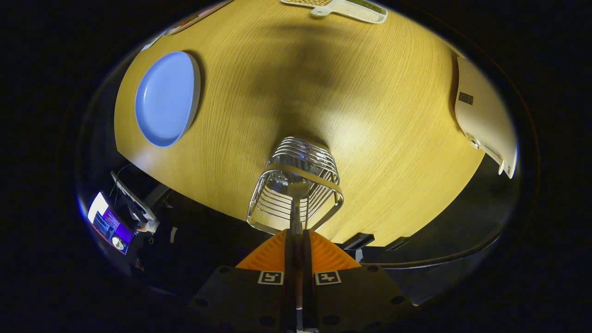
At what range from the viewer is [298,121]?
180 mm

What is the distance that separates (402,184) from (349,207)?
107mm

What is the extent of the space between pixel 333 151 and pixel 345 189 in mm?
77

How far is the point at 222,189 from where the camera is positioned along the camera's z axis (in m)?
0.271

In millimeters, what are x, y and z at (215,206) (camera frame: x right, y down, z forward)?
(-199, 92, 311)

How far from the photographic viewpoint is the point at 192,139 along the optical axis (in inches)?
8.21

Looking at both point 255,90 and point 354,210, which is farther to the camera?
point 354,210

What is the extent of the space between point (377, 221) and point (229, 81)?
38.6 centimetres

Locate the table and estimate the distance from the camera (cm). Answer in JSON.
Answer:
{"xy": [370, 115], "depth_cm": 16.2}

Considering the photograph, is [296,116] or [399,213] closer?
[296,116]

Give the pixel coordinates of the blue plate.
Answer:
(166,99)

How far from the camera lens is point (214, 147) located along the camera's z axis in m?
0.214

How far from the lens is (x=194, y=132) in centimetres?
20.0

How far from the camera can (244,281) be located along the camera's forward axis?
0.173ft

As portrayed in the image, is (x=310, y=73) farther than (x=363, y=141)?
No

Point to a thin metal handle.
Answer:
(295, 217)

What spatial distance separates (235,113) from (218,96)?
4.2cm

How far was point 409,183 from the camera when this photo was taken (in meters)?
0.214

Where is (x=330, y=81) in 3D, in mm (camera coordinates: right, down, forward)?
(35, -121, 144)

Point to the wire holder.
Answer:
(296,189)

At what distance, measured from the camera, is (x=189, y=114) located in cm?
15.5
